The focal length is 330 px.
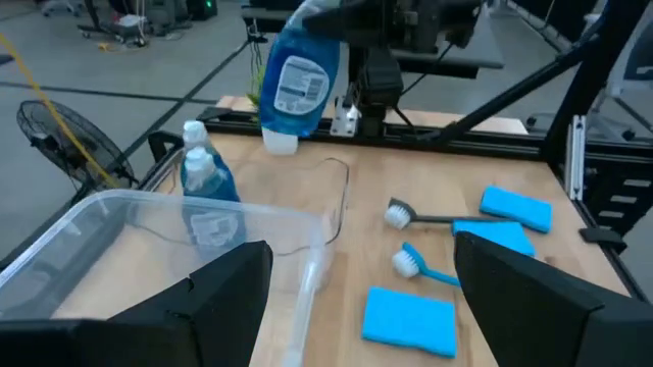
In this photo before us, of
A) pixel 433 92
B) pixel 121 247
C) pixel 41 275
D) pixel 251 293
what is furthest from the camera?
pixel 433 92

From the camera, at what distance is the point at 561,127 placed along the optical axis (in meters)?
0.61

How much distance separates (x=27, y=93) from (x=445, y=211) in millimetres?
3788

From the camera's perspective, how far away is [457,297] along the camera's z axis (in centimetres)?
42.0

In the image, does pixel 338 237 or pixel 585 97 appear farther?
pixel 585 97

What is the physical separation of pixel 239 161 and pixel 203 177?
0.885ft

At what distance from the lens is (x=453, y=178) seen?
611mm

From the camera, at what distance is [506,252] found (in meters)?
0.09

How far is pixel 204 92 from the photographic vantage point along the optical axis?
2864 millimetres

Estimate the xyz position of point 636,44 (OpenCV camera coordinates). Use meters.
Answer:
(1.636, -0.764, 1.748)

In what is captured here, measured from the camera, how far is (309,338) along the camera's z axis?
37.8 centimetres

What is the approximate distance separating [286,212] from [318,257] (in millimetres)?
62

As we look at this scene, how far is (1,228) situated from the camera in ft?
5.46

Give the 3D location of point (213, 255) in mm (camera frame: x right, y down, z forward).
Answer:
(-138, 81, 393)

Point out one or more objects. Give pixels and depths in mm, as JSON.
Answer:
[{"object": "blue bottle", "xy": [296, 75], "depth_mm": 330}]

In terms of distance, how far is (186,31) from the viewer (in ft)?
14.16

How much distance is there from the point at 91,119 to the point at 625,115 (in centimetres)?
409.7

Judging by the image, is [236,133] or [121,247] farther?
[236,133]
